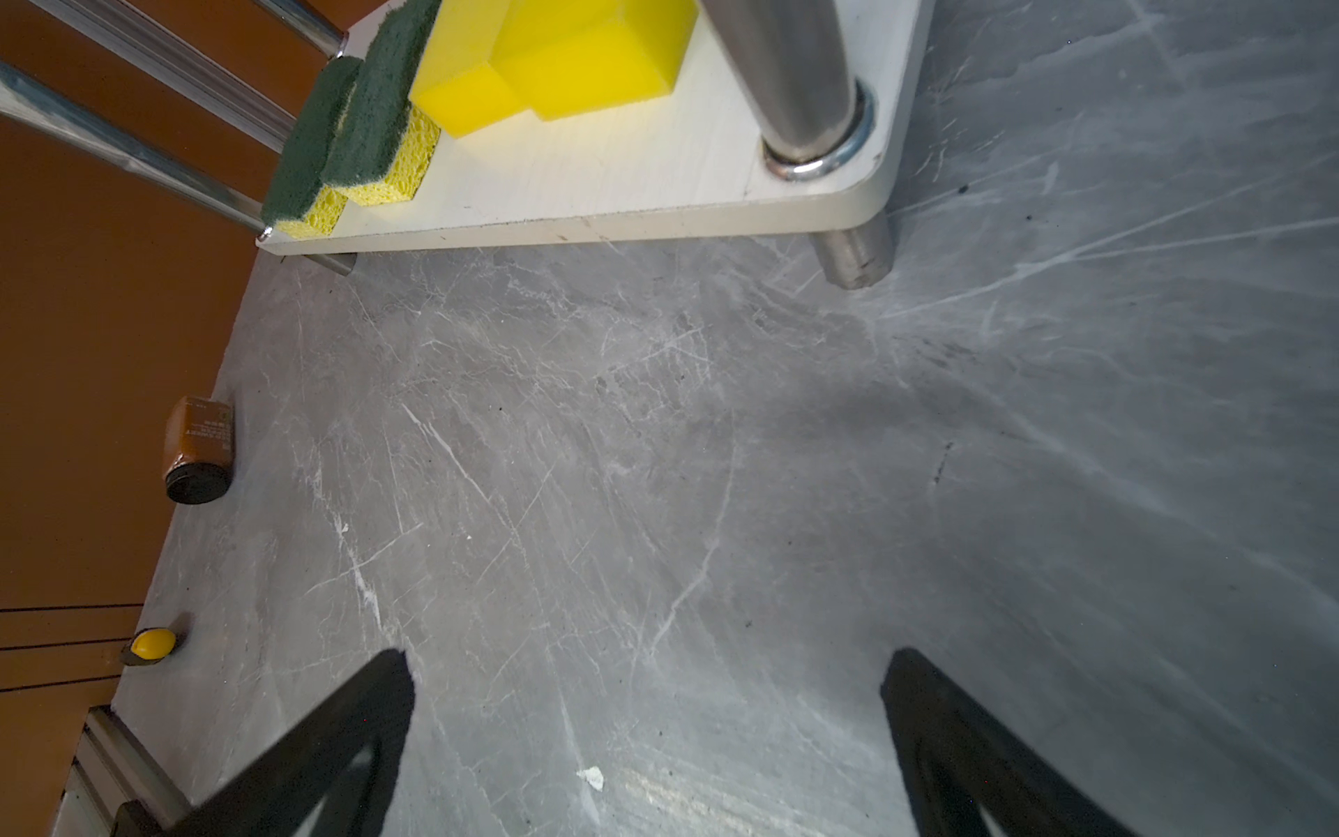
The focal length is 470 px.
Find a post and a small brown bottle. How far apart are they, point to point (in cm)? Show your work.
Post: pixel (783, 42), depth: about 9.9 cm
Small brown bottle: pixel (197, 451), depth: about 45.8 cm
Offset across the image: about 48.7 cm
Depth offset = 45.8 - 9.9 = 35.9 cm
Straight-line distance = sqrt(offset across the image^2 + depth offset^2) = sqrt(48.7^2 + 35.9^2) = 60.5 cm
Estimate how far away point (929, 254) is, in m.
0.168
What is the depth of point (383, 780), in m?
0.084
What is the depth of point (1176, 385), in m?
0.126
